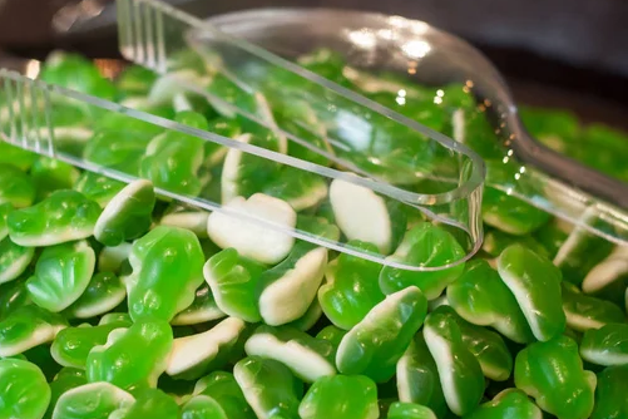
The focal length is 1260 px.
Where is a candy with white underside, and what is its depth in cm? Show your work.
Position in the image: (454, 363)
Endpoints: (434, 312), (471, 409)
Apparent size = sqrt((471 - 434)^2 + (409 - 312)^2) = 104 px
Physical size ≈ 2.8 cm
Distance from the camera = focal length * physical size / apparent size = 1260 * 2.8 / 104 = 33.9 cm
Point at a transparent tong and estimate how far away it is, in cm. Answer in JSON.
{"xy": [283, 111], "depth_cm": 43.1}
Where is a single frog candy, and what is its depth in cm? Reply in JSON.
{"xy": [1, 403], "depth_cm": 34.1}
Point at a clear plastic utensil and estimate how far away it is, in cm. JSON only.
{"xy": [98, 116], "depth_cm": 41.3}
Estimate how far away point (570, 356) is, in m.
0.345
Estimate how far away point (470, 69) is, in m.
0.471
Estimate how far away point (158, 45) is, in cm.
46.1
